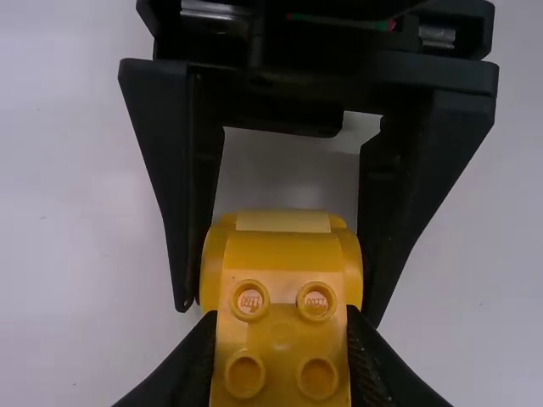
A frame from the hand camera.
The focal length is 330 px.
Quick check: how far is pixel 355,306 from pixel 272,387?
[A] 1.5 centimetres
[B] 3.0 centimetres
[B] 3.0 centimetres
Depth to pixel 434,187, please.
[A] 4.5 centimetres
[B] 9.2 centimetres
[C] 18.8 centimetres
[B] 9.2 centimetres
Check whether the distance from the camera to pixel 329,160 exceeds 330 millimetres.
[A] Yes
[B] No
[B] No
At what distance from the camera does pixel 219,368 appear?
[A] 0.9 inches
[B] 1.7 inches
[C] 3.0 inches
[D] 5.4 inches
[C] 3.0 inches
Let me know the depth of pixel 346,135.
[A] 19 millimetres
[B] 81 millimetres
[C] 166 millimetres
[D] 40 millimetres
[C] 166 millimetres
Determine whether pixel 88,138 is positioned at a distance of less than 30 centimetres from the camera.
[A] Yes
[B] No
[A] Yes
